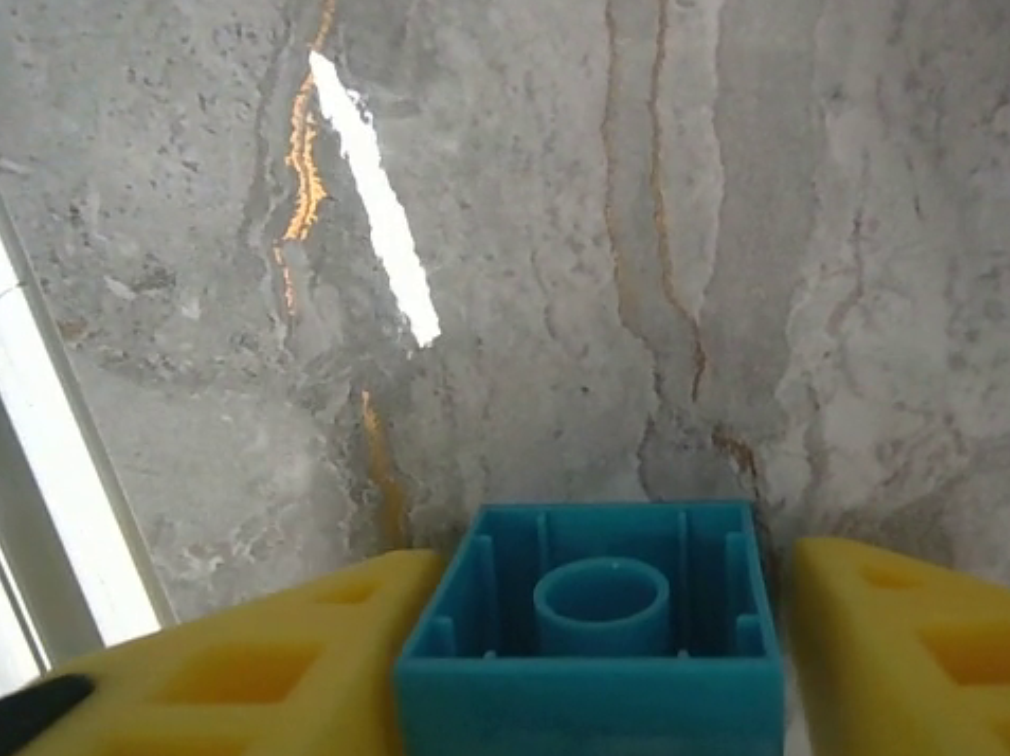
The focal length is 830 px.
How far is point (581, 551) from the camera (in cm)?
9.1
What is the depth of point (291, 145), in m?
0.093
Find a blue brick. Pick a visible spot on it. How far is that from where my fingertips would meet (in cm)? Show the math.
Where the fingertips would meet: pixel (617, 580), depth ≈ 9.3 cm
Blue brick: pixel (587, 663), depth ≈ 6.7 cm
Ahead = object depth - fingertip depth = 6.7 - 9.3 = -2.6 cm
Right of the fingertips ≈ -0.3 cm
Down from the fingertips ≈ -0.3 cm
Total distance = √(ahead² + right² + down²) = √((-2.6)² + (-0.3)² + (-0.3)²) = 2.6 cm
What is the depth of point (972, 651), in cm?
7.1
